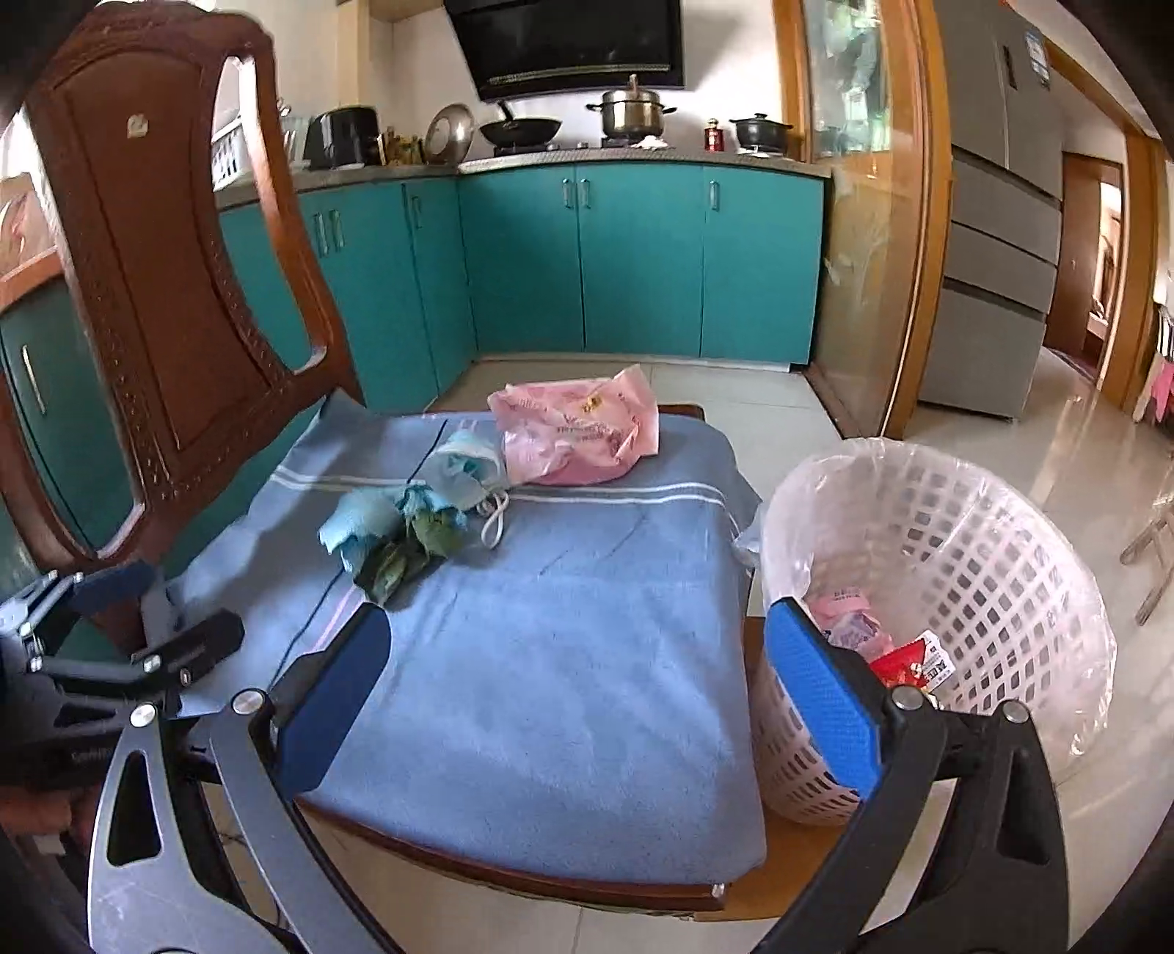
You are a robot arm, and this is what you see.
Moving the pink plastic bag seen at (564, 432) over to the white lattice trash basket seen at (947, 551) requires a horizontal shift in the frame to the right.
With the pink plastic bag seen at (564, 432) as the reference, the red snack wrapper lies to the right in the picture.
Vertical direction in the photo, the red snack wrapper to the pink plastic bag seen at (564, 432): up.
